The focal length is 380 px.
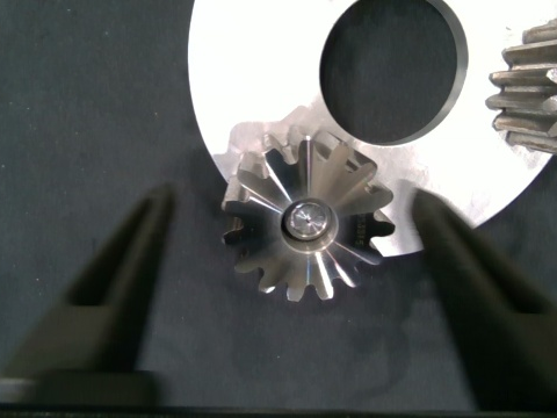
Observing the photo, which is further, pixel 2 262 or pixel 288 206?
pixel 2 262

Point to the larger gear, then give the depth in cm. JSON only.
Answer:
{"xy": [304, 228], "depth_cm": 11.3}

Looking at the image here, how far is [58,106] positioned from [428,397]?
0.213m

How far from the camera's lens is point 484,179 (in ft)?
0.489

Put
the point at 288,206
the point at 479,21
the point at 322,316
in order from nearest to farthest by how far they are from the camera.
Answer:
the point at 288,206 < the point at 479,21 < the point at 322,316

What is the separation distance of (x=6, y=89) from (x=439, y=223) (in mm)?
154

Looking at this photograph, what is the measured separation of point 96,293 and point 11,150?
93 millimetres

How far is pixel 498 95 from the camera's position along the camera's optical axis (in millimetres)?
137

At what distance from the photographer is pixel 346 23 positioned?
0.435 feet

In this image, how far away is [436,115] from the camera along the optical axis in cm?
14.5

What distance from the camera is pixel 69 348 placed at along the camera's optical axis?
0.236ft

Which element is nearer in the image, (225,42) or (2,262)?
(225,42)

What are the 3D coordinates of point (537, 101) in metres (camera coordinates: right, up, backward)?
(0.083, 0.034, -0.123)

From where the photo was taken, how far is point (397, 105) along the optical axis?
143 mm

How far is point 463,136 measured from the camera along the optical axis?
0.143 metres

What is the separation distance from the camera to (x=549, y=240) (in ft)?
0.556

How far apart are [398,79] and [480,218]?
0.214 ft

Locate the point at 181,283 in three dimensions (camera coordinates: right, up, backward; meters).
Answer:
(-0.042, -0.032, -0.162)
